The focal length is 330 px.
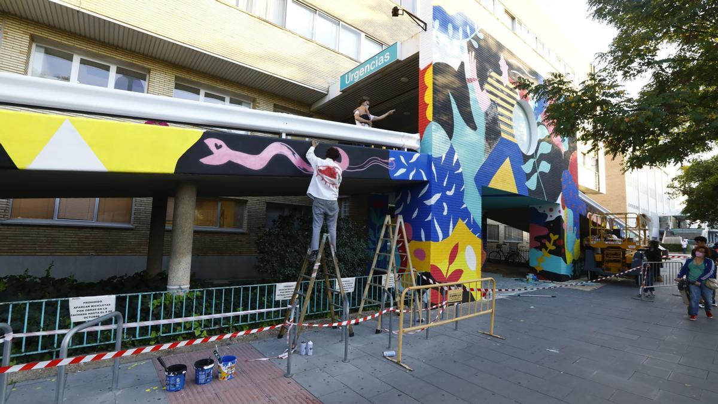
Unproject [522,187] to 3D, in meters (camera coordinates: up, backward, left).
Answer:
(0.50, -11.56, -5.65)

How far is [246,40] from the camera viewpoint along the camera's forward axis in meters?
11.0

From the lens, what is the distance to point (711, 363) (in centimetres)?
532

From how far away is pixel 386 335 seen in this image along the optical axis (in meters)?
6.44

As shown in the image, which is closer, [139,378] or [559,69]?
[139,378]

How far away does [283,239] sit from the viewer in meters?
8.01

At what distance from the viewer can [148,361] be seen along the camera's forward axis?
5.00 meters

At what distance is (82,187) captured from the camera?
6262 mm

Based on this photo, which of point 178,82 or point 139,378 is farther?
point 178,82

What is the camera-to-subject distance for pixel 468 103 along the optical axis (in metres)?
9.77

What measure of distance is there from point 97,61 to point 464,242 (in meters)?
11.8

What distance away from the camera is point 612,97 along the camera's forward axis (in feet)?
28.2

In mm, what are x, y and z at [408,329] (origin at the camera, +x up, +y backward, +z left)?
(-2013, -5270, -789)

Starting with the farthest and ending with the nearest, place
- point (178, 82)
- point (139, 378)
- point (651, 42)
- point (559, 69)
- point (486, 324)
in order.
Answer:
point (559, 69)
point (178, 82)
point (651, 42)
point (486, 324)
point (139, 378)

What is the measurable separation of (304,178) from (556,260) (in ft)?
39.4

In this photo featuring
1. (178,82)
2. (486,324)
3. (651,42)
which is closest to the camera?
(486,324)

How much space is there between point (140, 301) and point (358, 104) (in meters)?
9.68

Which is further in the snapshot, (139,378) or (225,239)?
(225,239)

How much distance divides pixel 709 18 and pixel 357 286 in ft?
32.6

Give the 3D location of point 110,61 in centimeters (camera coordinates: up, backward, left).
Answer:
(414, -988, 736)

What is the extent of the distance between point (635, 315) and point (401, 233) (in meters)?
6.19

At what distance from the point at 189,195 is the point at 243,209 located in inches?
255

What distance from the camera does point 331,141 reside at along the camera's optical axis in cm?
754
